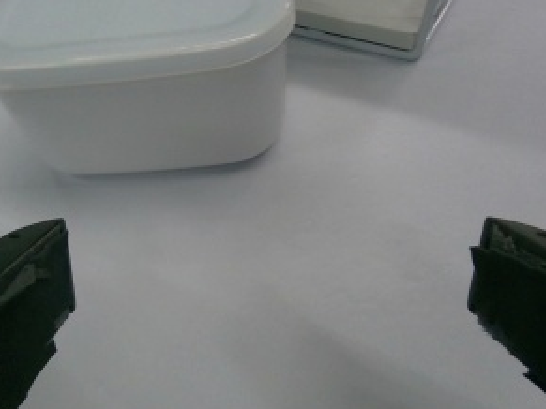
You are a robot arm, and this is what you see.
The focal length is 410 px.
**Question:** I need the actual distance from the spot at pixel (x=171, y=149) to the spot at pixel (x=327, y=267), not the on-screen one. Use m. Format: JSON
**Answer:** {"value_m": 0.080}

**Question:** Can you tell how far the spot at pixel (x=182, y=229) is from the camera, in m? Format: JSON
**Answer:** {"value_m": 0.166}

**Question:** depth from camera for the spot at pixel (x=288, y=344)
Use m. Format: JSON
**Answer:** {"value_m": 0.138}

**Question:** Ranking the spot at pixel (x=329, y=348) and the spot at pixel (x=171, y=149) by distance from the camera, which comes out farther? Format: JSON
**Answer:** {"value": "spot at pixel (x=171, y=149)"}

